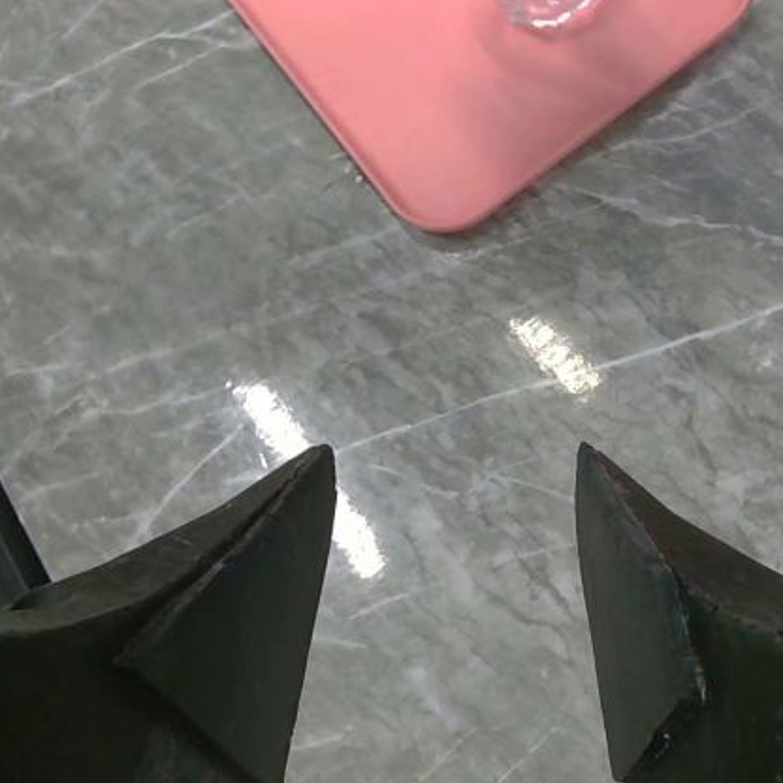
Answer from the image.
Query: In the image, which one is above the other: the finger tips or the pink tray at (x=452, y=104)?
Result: the pink tray at (x=452, y=104)
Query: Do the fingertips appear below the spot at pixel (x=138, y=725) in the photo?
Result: no
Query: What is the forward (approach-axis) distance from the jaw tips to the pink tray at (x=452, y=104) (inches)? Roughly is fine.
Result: 11 inches
